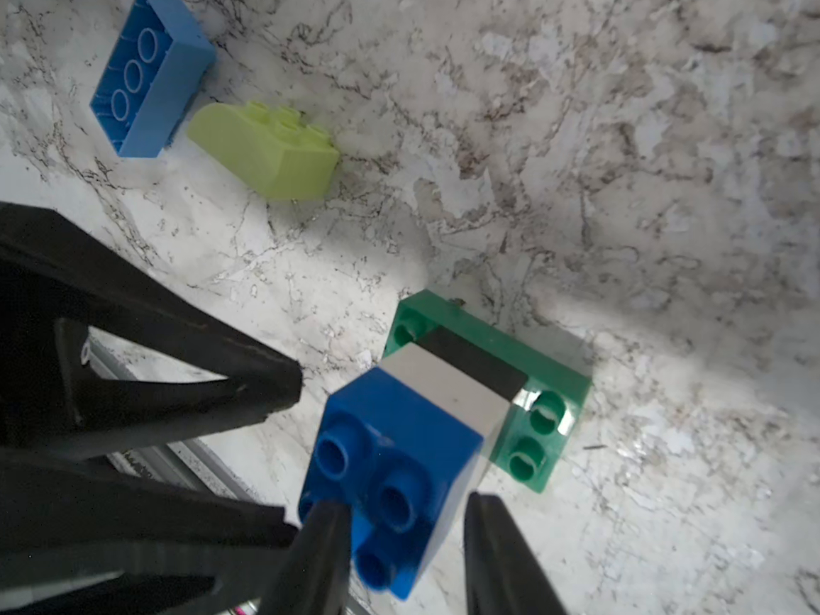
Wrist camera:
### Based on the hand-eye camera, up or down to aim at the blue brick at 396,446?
up

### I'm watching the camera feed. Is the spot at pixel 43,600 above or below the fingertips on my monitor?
below

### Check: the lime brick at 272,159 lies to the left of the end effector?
yep

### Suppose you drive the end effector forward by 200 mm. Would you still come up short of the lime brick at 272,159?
nope

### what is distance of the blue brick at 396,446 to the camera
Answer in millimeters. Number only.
91

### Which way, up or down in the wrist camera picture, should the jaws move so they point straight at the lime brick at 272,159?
up

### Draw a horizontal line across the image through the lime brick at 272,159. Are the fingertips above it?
nope

